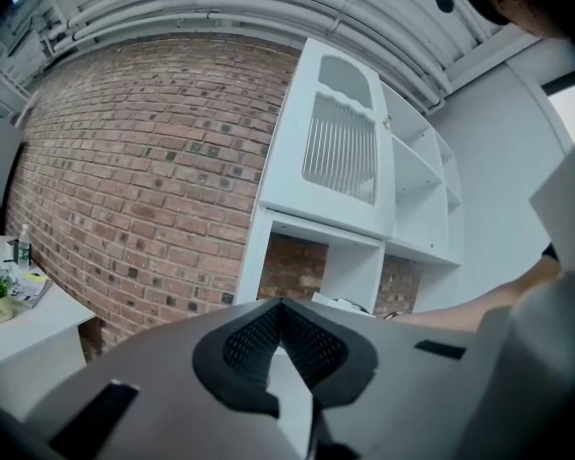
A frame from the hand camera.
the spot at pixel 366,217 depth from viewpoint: 29 centimetres.
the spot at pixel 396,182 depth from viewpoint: 59 centimetres.
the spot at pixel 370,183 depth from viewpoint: 31 centimetres.
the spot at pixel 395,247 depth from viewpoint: 39 centimetres.
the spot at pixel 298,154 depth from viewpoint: 25 centimetres.
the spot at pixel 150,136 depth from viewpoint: 43 centimetres.
